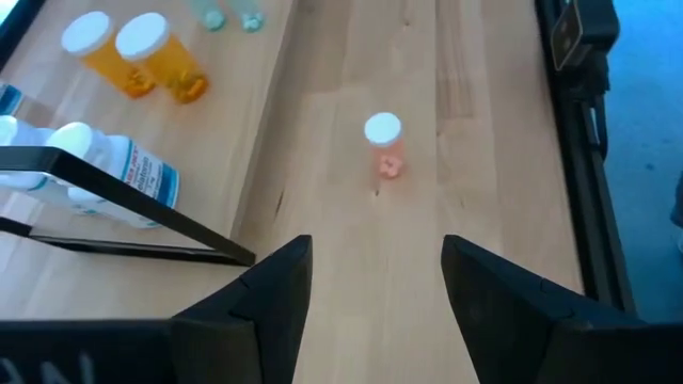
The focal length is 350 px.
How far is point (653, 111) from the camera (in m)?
1.099
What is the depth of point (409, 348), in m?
0.243
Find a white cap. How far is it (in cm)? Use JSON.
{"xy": [143, 35], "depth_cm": 27.2}
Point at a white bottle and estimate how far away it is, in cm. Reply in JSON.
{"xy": [110, 153], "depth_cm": 22.3}
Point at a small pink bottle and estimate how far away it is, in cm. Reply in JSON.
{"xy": [382, 132], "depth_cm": 24.7}
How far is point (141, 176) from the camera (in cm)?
24.5
